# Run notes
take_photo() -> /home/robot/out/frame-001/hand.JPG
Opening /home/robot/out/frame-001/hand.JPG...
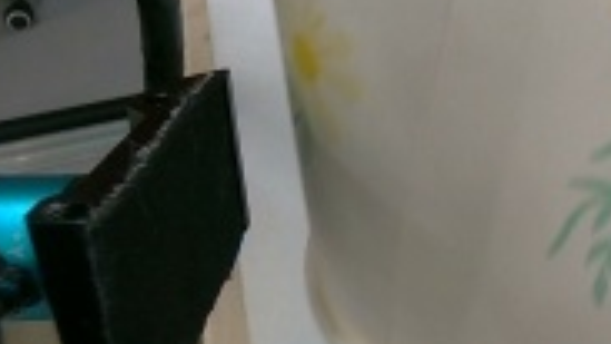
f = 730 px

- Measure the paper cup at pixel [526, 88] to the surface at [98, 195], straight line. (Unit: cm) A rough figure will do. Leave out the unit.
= 4
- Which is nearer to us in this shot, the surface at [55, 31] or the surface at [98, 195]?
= surface at [98, 195]
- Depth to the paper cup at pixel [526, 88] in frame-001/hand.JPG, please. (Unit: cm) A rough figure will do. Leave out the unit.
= 7
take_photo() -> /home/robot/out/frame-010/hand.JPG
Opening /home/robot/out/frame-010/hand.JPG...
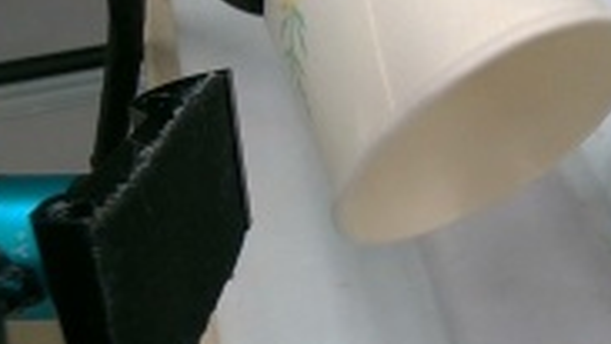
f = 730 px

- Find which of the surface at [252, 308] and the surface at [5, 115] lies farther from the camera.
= surface at [5, 115]
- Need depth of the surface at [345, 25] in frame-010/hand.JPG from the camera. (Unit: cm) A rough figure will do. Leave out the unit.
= 13
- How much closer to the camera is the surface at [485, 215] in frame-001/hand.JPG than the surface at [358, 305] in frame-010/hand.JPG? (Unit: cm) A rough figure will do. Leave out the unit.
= 17
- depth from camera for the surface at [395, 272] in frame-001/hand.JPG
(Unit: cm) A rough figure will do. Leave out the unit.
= 9
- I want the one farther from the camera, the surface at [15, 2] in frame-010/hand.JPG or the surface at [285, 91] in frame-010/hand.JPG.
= surface at [15, 2] in frame-010/hand.JPG
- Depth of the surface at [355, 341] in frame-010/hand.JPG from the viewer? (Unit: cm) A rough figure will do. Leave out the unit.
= 25
